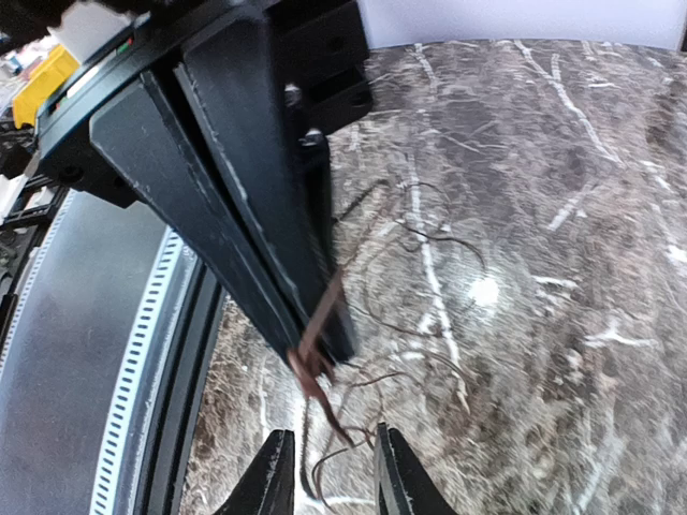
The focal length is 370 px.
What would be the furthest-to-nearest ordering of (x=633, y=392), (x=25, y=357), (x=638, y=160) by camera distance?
(x=25, y=357) → (x=638, y=160) → (x=633, y=392)

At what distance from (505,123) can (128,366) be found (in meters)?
0.518

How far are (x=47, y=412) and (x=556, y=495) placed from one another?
579mm

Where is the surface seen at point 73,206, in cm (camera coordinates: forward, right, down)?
(58.5, -50.2, -10.0)

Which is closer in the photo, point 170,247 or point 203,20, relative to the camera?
point 203,20

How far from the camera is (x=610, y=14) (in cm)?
40.3

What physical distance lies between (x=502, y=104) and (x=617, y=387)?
343mm

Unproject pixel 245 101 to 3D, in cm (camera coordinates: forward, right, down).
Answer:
(6.8, -1.8, -3.1)

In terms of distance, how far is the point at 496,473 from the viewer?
0.731 ft

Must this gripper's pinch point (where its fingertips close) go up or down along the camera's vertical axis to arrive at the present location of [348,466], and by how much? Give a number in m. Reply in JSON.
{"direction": "down", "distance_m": 0.112}

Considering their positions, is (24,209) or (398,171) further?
(24,209)

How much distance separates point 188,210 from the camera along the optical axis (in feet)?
0.234

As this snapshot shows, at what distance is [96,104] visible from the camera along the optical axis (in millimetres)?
70

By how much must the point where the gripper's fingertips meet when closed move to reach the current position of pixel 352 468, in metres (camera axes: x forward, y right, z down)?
(0.163, 0.015, 0.113)

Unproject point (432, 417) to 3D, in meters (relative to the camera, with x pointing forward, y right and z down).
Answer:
(0.260, 0.076, 0.123)

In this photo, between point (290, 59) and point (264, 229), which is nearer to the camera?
point (264, 229)

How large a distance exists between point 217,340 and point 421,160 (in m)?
0.287

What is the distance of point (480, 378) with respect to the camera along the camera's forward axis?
264mm

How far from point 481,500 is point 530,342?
0.427ft

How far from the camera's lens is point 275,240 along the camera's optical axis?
7.1 cm

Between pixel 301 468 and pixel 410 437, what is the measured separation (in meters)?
0.093

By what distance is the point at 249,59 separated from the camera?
66mm

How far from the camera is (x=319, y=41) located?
0.299 feet

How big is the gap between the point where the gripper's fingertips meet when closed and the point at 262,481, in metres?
0.031

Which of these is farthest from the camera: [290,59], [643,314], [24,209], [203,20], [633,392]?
[24,209]

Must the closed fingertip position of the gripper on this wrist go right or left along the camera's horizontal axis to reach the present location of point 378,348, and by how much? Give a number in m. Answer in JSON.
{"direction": "right", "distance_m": 0.037}

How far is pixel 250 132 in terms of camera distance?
0.225 ft
